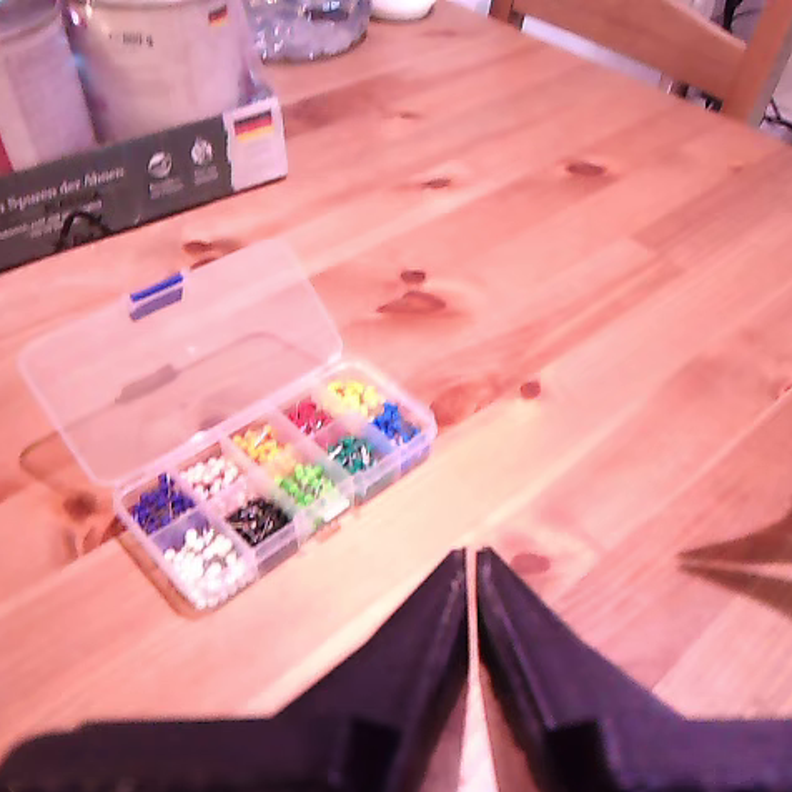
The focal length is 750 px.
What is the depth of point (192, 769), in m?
0.054
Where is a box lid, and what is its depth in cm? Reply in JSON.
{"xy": [152, 370], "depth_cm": 36.7}
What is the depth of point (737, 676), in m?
0.278
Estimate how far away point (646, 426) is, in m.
0.363
